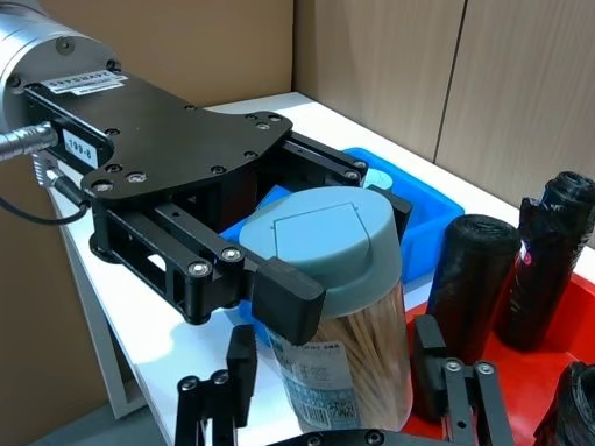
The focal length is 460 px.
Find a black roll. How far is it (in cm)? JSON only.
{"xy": [480, 243], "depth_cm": 26.2}
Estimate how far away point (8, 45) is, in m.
0.177
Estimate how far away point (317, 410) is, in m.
0.149
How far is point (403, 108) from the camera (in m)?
0.728
